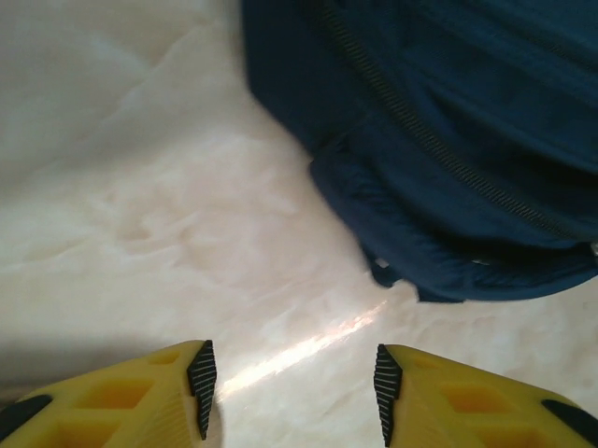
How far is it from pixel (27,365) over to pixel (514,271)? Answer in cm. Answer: 21.5cm
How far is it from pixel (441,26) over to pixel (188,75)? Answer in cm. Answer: 10.4cm
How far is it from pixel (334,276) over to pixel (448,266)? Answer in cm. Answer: 6.2cm
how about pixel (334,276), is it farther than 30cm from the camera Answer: nope
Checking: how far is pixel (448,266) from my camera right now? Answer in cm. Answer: 15.2cm
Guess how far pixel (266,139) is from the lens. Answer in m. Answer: 0.175m
